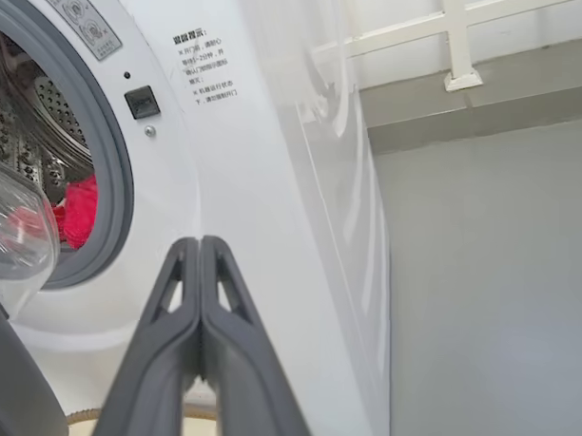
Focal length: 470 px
[request] I'd like to know the distance between point (310, 337) and the grey seal @ (111, 148).
A: 218 millimetres B: 30 millimetres C: 112 millimetres D: 58 millimetres
[reply] A
[request] At what distance from the camera does point (437, 402) appear?
A: 356 millimetres B: 572 millimetres
[reply] B
[request] Which one is closer to the lens, the grey seal @ (111, 148) or point (437, 333), in this image?
A: the grey seal @ (111, 148) B: point (437, 333)
[reply] A
[request] Find the distance between point (298, 153) and point (437, 333).
A: 212 millimetres B: 406 millimetres C: 778 millimetres
[reply] B
[request] need distance point (115, 97) to point (235, 179)
A: 460 millimetres B: 106 millimetres C: 221 millimetres
[reply] B
[request] What's the distance to point (29, 6) from the camera position?
A: 274 millimetres B: 129 millimetres C: 188 millimetres
[reply] A
[request] Can you tell how far point (310, 337) is from the camera?
A: 393 millimetres B: 196 millimetres
[reply] A
[request] Work out how far point (437, 402) is from point (29, 6).
A: 1204 millimetres B: 559 millimetres C: 2591 millimetres D: 260 millimetres
[reply] B
